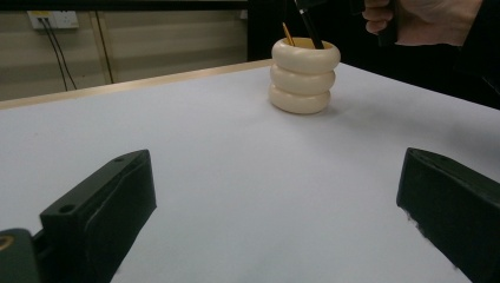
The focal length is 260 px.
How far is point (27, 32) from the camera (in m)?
1.108
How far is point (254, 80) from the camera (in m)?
0.512
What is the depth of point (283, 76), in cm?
37.4
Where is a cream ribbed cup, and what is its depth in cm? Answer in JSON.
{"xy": [302, 73], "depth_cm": 36.2}
